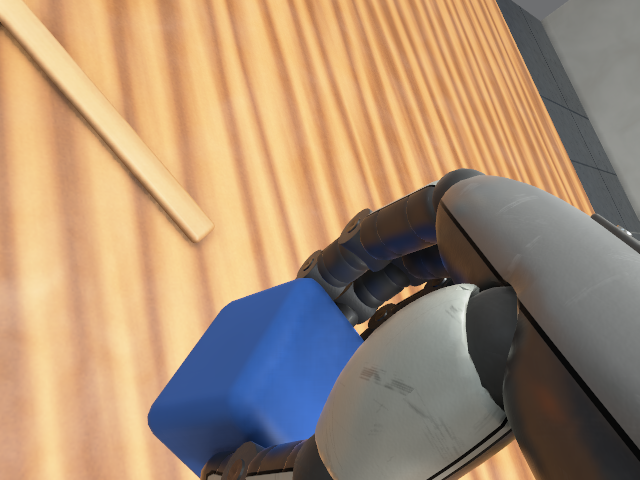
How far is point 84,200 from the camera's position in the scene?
1.124ft

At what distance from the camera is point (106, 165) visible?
1.194ft

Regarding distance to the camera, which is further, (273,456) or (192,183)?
(192,183)

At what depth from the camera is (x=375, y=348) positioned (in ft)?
0.272

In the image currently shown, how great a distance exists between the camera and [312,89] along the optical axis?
1.860ft

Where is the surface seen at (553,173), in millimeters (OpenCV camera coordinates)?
(424, -121, 967)

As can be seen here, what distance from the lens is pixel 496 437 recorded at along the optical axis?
0.075 meters

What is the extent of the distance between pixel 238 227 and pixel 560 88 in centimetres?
518.4

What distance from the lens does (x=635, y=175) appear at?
15.760 feet

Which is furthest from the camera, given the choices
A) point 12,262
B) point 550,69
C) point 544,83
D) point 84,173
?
point 550,69

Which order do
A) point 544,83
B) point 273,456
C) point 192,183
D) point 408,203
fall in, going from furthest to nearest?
1. point 544,83
2. point 192,183
3. point 408,203
4. point 273,456

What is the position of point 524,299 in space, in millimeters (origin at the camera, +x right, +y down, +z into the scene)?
(28, 8, 72)

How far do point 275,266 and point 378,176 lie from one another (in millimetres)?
204

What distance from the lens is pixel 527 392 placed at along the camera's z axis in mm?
65

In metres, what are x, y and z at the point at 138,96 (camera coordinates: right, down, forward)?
(-0.139, -0.110, 0.407)

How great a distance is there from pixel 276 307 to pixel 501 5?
5283 millimetres

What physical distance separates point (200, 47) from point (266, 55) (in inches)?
3.22

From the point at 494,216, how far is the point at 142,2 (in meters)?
0.450

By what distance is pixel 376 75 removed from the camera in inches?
26.57

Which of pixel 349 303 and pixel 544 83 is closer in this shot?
pixel 349 303

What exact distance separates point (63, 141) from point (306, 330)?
28.1 cm

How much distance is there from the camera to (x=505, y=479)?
20.04 inches
